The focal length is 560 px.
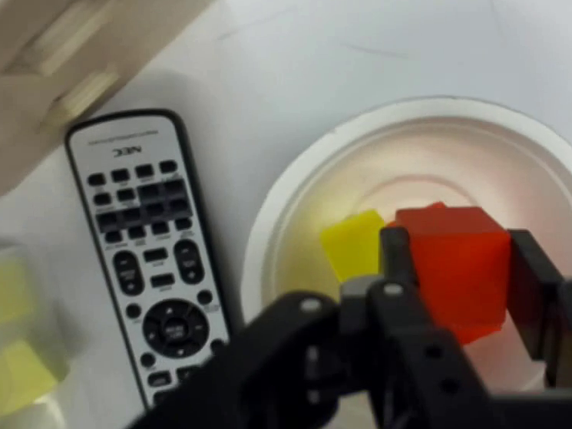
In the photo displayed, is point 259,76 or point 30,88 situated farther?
point 259,76

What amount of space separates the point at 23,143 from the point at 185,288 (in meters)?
0.090

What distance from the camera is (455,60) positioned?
10.05 inches

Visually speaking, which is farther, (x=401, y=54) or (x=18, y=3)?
(x=401, y=54)

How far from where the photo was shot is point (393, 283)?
0.127m

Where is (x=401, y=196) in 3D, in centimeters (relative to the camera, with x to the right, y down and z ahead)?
(5.5, -0.8, 26.5)

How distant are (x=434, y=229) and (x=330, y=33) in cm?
13.3

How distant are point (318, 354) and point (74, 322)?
0.214m

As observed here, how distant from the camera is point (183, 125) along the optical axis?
25.8 centimetres

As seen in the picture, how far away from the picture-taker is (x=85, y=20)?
0.164 metres

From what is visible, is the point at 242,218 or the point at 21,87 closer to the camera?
the point at 21,87

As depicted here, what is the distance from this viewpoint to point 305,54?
25.9 centimetres

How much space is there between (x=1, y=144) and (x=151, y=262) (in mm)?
82

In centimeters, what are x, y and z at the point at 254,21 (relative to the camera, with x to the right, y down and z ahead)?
(-1.4, -8.8, 25.7)

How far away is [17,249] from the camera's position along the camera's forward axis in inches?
11.15

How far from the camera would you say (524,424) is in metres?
0.086

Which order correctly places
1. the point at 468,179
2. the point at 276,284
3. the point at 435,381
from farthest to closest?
1. the point at 468,179
2. the point at 276,284
3. the point at 435,381

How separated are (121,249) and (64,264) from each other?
0.044 m

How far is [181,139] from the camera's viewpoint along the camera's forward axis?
9.91 inches

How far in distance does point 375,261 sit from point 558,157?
3.37 inches

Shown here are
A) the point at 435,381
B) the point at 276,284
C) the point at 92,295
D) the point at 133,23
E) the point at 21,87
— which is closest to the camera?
the point at 435,381

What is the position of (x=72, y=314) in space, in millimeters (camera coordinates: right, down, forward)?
(-105, 49, 295)

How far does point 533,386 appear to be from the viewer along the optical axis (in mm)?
234
